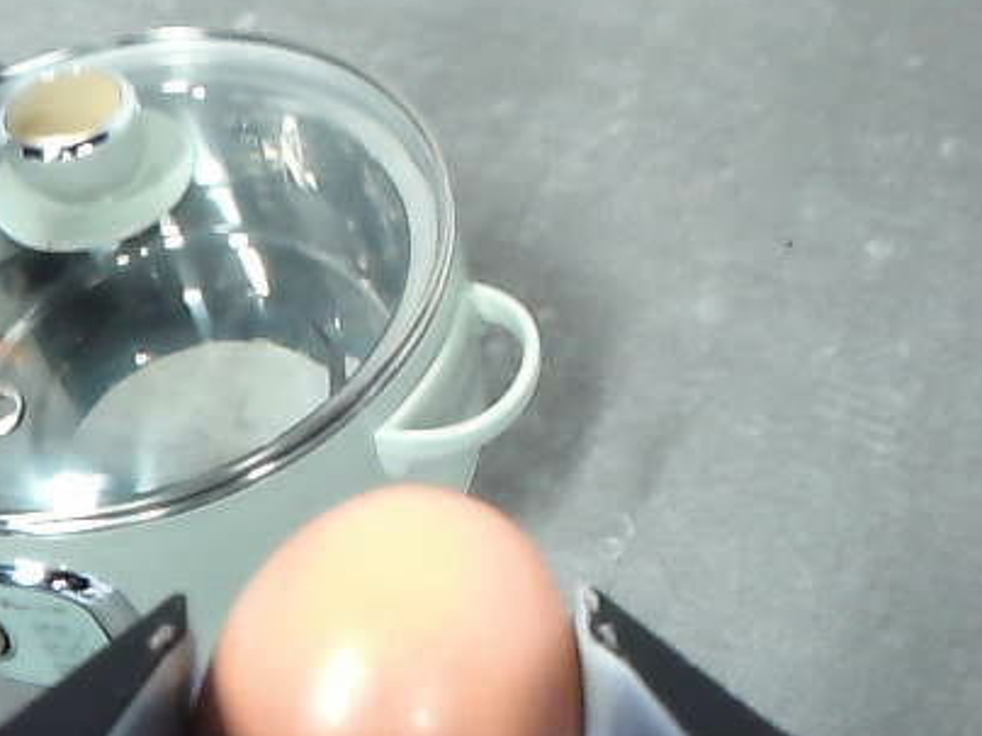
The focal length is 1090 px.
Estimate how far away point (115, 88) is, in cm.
35.0
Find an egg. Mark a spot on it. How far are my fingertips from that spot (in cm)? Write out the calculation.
Where the fingertips would meet: at (383, 622), depth: about 13.4 cm
Egg: at (390, 712), depth: about 10.2 cm
Forward = object depth - fingertip depth = 10.2 - 13.4 = -3.2 cm
Right of the fingertips: about 0.1 cm
Down from the fingertips: about 0.2 cm
Distance = sqrt(forward^2 + right^2 + down^2) = sqrt((-3.2)^2 + 0.1^2 + 0.2^2) = 3.2 cm
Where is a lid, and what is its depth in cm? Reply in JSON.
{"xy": [130, 275], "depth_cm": 49.6}
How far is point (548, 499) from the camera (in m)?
0.47
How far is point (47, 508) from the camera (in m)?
0.32
